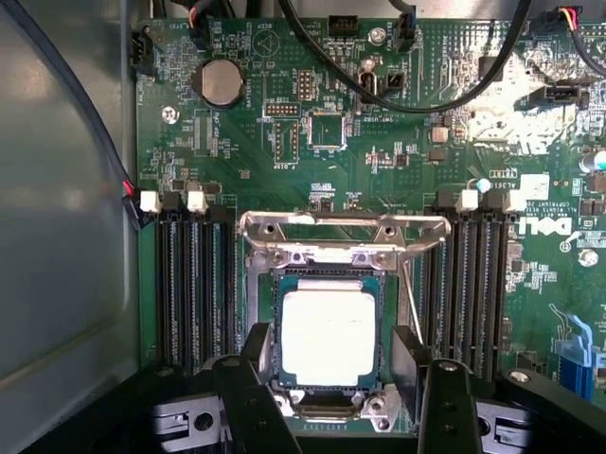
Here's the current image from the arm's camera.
- Give the depth of the small square silver-topped cpu @ (329, 322) relative to the camera. A rough figure will do. Write numbers in words.
- One hundred seventy millimetres.
- What's the z-distance of pixel (305, 352) from the camera? A rough figure will do. Write numbers in words.
- One hundred seventy-two millimetres.
- Please report the distance between the lens and pixel (396, 179). A rough figure will do. Write numbers in words.
- One hundred seventy-three millimetres.
- Camera-to-pixel (451, 372) range? A rough figure will do. Write numbers in words.
- Ninety-nine millimetres.
- Find which of pixel (40, 218) and pixel (168, 59) lies farther from the camera.
- Pixel (168, 59).
- Where along the depth axis is pixel (266, 79), counting from the camera? A rough figure will do. Write numbers in words.
- One hundred seventy-two millimetres.
- Tell me if pixel (468, 311) is nearer to the camera than 90 millimetres. Answer yes or no.
- No.
